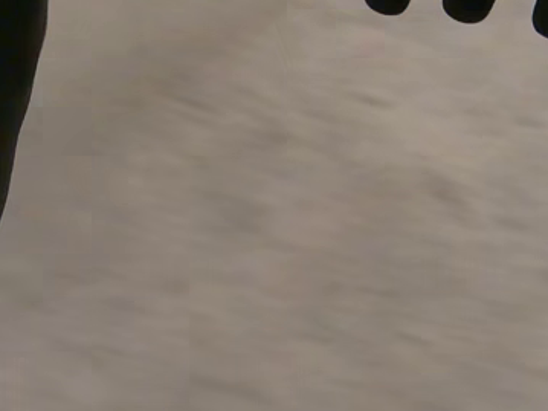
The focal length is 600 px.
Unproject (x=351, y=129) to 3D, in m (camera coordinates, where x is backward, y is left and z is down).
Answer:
(-0.632, -0.082, -0.079)

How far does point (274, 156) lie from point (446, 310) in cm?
23.2

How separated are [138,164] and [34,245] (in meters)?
0.133

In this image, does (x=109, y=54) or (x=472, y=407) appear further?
(x=109, y=54)

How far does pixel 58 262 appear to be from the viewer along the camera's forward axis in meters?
0.609

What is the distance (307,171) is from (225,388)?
0.231 meters

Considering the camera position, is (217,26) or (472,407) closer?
(472,407)

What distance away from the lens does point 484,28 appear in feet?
2.150

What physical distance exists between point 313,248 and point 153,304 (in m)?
0.168

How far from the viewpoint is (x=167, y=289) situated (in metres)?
0.597

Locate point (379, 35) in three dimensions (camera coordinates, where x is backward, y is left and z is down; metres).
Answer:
(-0.658, -0.115, -0.184)

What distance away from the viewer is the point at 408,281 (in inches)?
23.18

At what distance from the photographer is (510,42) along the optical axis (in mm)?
651

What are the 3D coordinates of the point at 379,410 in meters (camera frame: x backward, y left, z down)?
(-0.559, -0.099, 0.193)

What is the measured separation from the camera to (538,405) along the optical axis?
1.816 feet

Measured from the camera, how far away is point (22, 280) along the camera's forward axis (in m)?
0.605

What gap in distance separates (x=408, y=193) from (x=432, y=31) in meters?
0.186

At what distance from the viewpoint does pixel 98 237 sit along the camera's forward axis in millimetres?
613

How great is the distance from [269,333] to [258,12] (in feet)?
1.144

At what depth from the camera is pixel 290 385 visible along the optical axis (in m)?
0.568
